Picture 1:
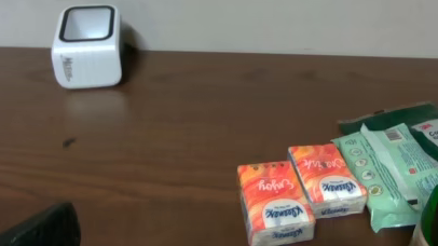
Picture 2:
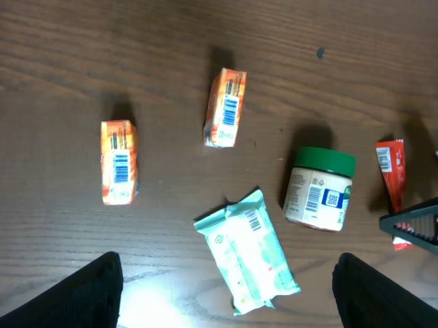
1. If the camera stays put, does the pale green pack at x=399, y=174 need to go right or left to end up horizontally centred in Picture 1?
Left.
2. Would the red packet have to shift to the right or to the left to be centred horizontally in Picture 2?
Left.
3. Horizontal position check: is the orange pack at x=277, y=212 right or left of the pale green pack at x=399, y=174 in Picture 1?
Left.
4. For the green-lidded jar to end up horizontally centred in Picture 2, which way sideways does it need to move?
Left.
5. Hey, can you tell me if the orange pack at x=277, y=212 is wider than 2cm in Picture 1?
Yes.
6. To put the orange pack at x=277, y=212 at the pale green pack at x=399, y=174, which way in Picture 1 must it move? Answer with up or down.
Up.
